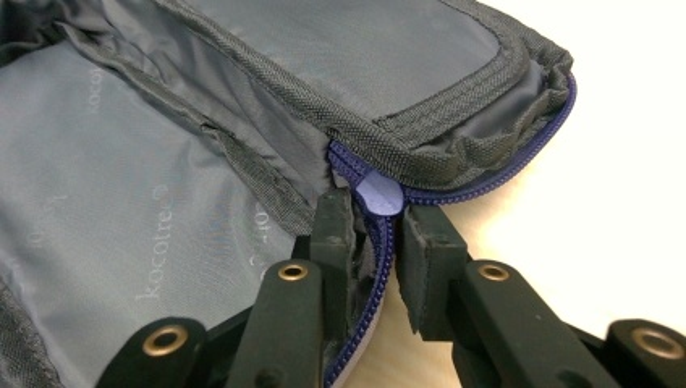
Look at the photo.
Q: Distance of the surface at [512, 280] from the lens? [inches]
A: 2.6 in
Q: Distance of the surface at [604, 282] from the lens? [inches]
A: 4.8 in
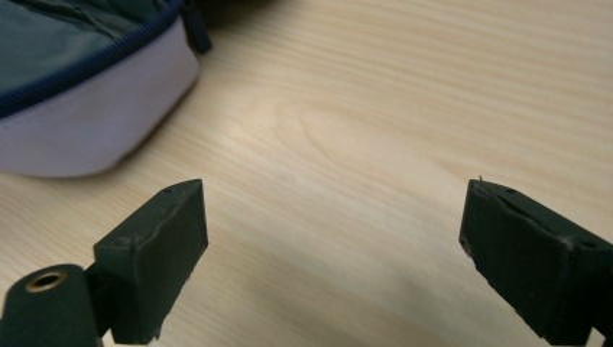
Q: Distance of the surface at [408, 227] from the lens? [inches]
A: 5.2 in
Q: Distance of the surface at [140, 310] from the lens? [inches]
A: 2.4 in
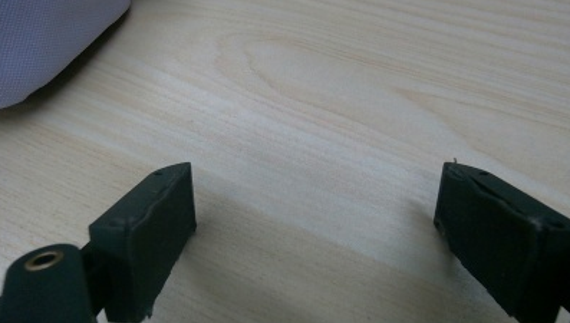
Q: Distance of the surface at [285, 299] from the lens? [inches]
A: 3.8 in
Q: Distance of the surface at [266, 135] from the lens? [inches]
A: 4.8 in
